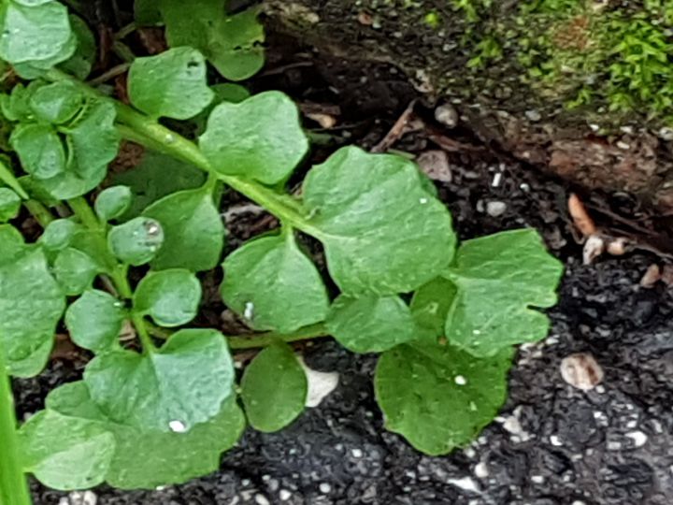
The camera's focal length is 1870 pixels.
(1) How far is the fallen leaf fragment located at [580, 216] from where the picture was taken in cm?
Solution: 17.9
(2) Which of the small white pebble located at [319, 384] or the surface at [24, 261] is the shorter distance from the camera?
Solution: surface at [24, 261]
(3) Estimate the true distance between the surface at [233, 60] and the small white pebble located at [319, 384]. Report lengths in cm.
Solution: 3.2
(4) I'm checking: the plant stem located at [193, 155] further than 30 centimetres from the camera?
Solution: no
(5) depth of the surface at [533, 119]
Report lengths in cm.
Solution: 17.4
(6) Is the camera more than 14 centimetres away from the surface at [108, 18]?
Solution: yes
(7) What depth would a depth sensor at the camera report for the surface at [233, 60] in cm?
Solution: 17.3
